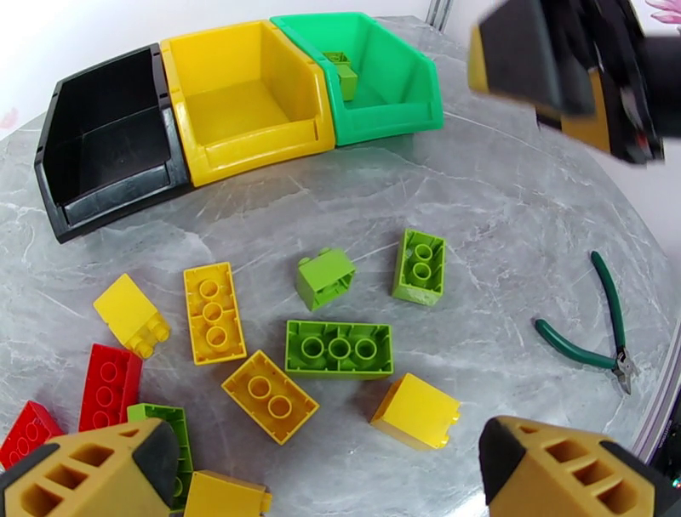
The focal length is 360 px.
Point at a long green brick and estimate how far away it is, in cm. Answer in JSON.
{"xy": [323, 349], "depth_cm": 20.8}
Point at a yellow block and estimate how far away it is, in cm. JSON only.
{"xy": [135, 321], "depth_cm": 19.0}
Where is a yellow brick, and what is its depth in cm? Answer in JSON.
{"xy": [216, 494], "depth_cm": 14.9}
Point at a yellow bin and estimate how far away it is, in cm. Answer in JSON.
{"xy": [249, 98], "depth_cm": 34.6}
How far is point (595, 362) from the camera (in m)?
0.24
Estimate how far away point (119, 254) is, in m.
0.24
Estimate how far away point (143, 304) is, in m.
0.20
